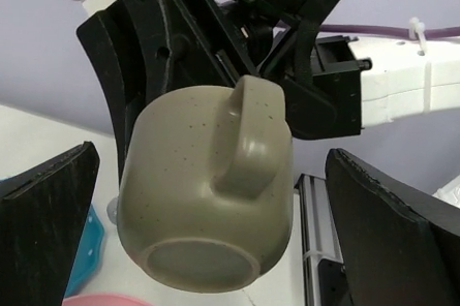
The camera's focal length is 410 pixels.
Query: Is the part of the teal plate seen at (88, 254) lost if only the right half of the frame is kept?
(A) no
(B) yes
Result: B
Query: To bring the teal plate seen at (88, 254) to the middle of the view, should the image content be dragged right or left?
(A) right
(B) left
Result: A
